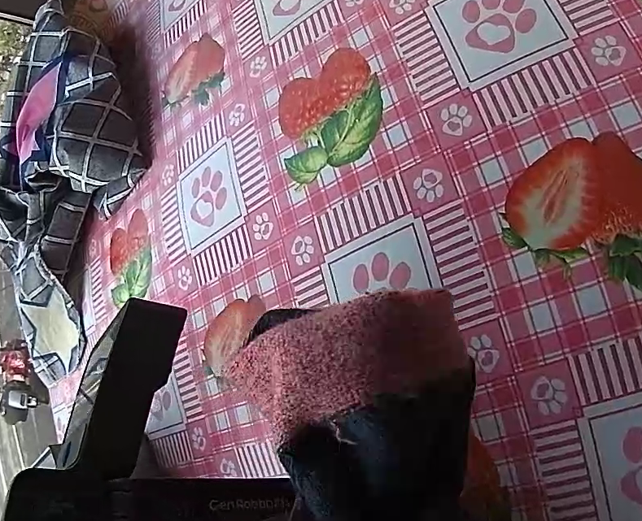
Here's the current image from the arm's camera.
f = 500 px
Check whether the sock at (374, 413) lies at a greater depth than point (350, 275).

no

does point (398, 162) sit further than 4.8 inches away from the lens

yes

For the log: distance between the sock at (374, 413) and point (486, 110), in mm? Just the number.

216

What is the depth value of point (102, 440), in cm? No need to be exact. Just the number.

17

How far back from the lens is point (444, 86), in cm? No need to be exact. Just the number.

27

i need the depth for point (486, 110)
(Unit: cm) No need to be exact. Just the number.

25

